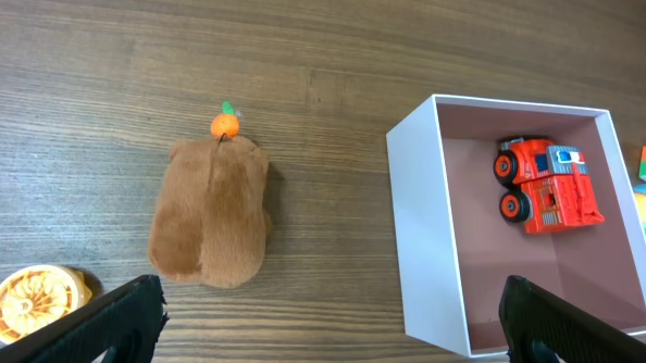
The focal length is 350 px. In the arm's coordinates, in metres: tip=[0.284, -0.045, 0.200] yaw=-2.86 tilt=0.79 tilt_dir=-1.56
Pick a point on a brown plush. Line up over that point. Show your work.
Brown plush: at (210, 226)
Where the gripper would land: (265, 280)
Error right in the picture ≈ -0.042 m
Error up in the picture ≈ 0.032 m
Picture right, in the arm's axes = (cos(yaw), sin(yaw)) = (cos(-2.86), sin(-2.86)) = (-0.961, -0.278)
Picture up, in the arm's axes = (-sin(yaw), cos(yaw)) = (0.278, -0.961)
Move = error right * picture right + error up * picture up = -0.042 * (-0.961, -0.278) + 0.032 * (0.278, -0.961) = (0.049, -0.019) m
Goal = tip + move = (0.284, -0.045) + (0.049, -0.019) = (0.333, -0.064) m
Length of the move = sqrt(0.049^2 + (-0.019)^2) = 0.053 m
Already lined up (within 0.02 m)? 0.053 >= 0.02, so no
